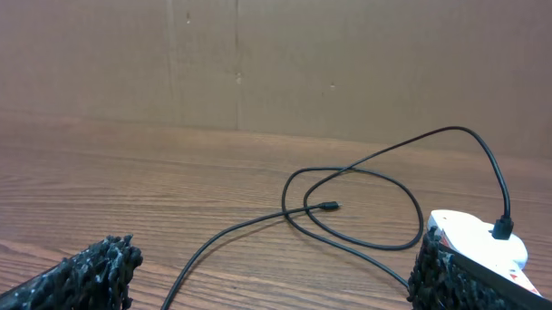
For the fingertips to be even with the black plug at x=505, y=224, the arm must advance 15 centimeters.
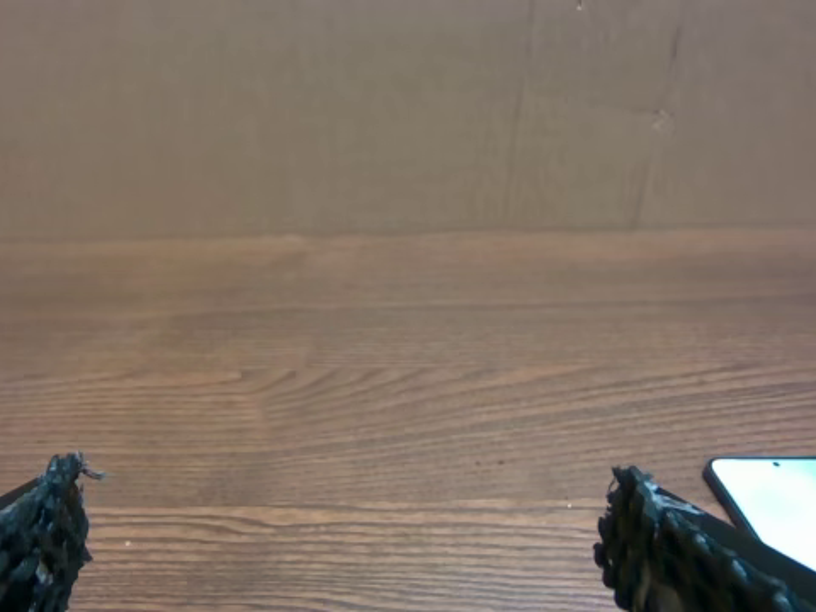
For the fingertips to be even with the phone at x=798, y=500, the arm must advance 14 centimeters.
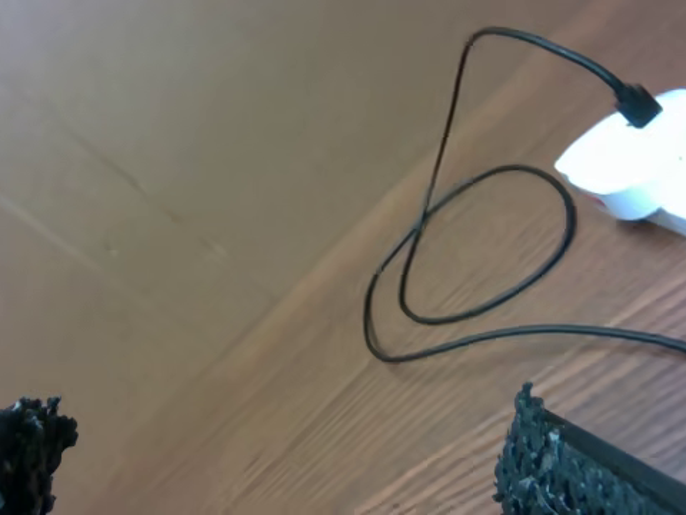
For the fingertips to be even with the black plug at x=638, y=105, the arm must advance 18 centimeters.
